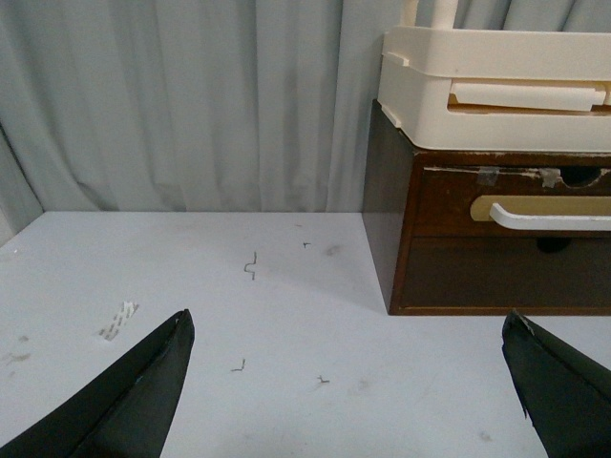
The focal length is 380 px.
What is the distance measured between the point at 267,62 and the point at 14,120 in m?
0.418

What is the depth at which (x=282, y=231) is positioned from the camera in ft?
2.199

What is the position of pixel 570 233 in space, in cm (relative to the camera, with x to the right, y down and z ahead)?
(29.9, -0.1, 42.6)

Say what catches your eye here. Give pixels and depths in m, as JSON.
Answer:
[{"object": "grey curtain", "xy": [180, 94], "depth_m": 0.588}]

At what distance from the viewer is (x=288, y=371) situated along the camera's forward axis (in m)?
0.414

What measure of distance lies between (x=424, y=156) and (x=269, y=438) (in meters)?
0.308

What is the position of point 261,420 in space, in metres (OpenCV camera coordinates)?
(-0.042, 0.178, 0.362)

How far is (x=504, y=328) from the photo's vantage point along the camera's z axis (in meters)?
0.101

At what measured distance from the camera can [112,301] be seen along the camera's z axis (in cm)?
50.3

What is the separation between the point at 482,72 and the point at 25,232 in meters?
0.720

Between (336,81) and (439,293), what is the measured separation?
0.351m

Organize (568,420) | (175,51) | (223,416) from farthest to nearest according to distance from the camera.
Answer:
(175,51) > (223,416) > (568,420)

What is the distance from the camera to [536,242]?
43.7 cm

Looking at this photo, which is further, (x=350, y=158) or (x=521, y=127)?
(x=350, y=158)

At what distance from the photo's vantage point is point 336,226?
69.4cm

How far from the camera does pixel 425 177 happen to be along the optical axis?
392 millimetres

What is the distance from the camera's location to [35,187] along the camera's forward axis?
673 millimetres

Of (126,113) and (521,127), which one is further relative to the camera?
(126,113)
